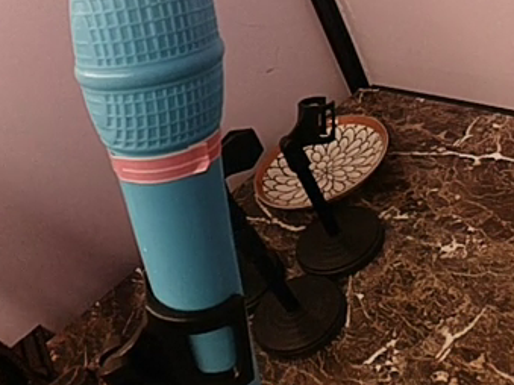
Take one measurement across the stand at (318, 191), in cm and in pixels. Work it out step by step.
Actual size ≈ 17.6 cm
Edge pixels: (293, 128), (351, 271)
Size in the image = √((351 - 293)² + (271 - 128)²) = 154 px
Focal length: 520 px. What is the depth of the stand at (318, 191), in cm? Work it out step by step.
Distance from the camera = focal length · actual size / size in the image = 520 · 17.6 / 154 = 59.4 cm
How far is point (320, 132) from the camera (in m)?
0.552
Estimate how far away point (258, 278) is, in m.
0.605
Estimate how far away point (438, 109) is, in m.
0.794
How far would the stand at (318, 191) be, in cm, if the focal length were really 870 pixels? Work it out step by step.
Distance from the camera = focal length · actual size / size in the image = 870 · 17.6 / 154 = 99.4 cm
